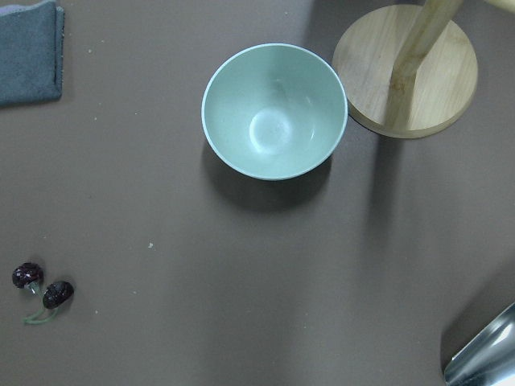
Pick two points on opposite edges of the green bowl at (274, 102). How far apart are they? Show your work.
Real span ≈ 13.2 cm
Edge pixels: (201, 111), (347, 111)
Span in pixels = 347 - 201 = 146 px
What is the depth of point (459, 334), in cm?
34.3
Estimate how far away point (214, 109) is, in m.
0.357
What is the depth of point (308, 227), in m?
0.372
